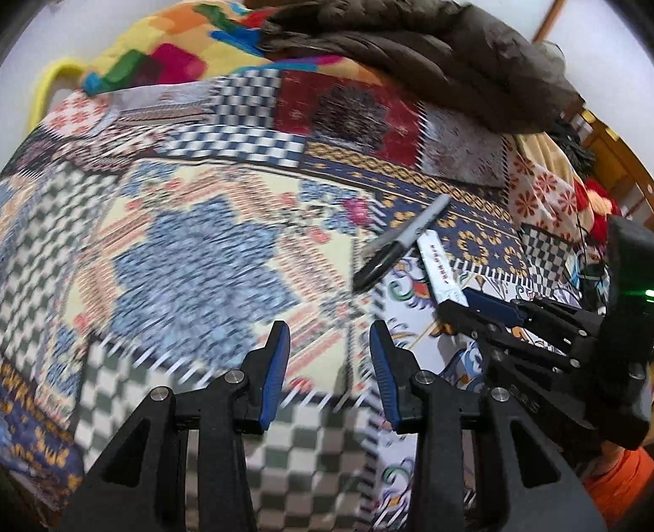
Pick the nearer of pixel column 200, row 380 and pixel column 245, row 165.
pixel column 200, row 380
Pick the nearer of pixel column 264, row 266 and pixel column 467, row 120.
pixel column 264, row 266
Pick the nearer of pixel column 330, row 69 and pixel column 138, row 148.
pixel column 138, row 148
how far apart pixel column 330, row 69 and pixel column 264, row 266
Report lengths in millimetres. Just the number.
279
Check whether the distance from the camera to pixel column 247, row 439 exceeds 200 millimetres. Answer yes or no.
no
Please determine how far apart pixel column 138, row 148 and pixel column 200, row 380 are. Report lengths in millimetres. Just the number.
246
